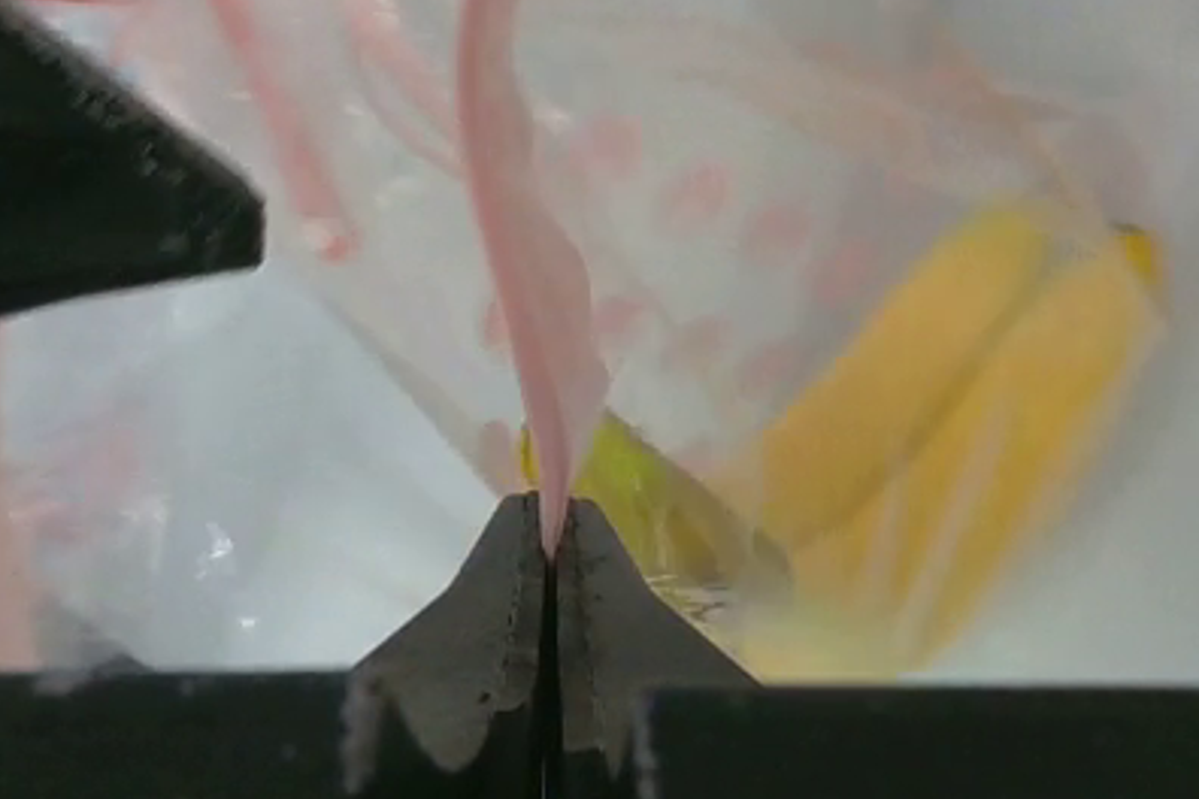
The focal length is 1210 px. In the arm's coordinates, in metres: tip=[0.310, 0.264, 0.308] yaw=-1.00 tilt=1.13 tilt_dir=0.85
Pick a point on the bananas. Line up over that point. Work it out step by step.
Bananas: pixel (964, 410)
Where the gripper would land: (961, 506)
Gap right in the picture ≈ 0.003 m
Gap up in the picture ≈ 0.028 m
Picture right, in the arm's axes = (cos(yaw), sin(yaw)) = (cos(-1.00), sin(-1.00)) = (0.540, -0.841)
Picture up, in the arm's axes = (-sin(yaw), cos(yaw)) = (0.841, 0.540)
Move = gap right × picture right + gap up × picture up = 0.003 × (0.540, -0.841) + 0.028 × (0.841, 0.540) = (0.025, 0.013) m
New position = tip + move = (0.310, 0.264) + (0.025, 0.013) = (0.335, 0.277) m
Length of the move = √(0.025² + 0.013²) = 0.028 m
Lined up already (within 0.02 m)? 0.028 ≥ 0.02, so no
